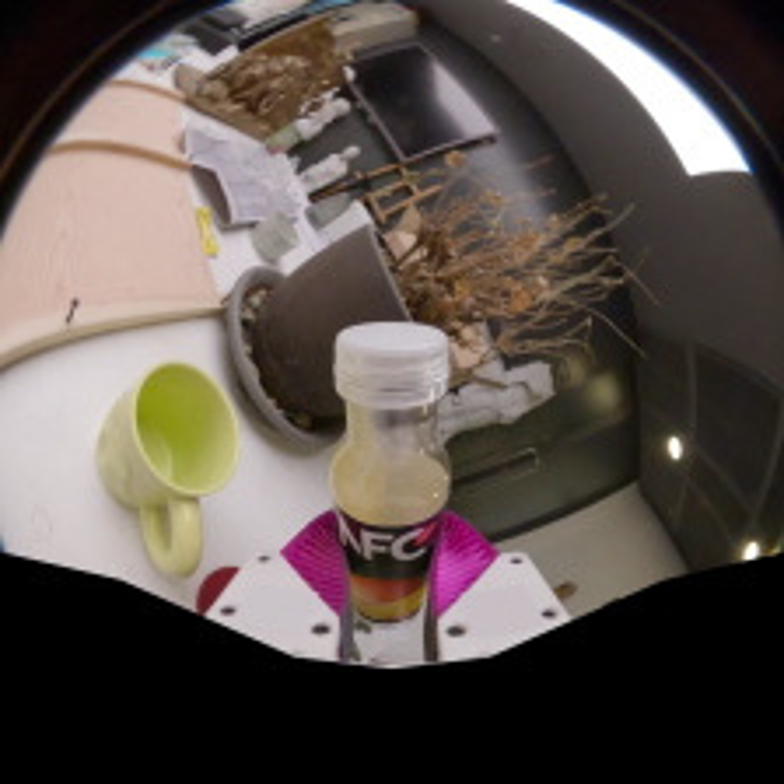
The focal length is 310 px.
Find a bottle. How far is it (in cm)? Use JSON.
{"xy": [390, 477], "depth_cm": 9.5}
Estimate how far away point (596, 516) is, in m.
2.94
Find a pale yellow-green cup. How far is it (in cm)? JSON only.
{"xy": [169, 442], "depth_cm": 18.3}
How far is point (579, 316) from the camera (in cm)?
222.8
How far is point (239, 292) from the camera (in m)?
0.31
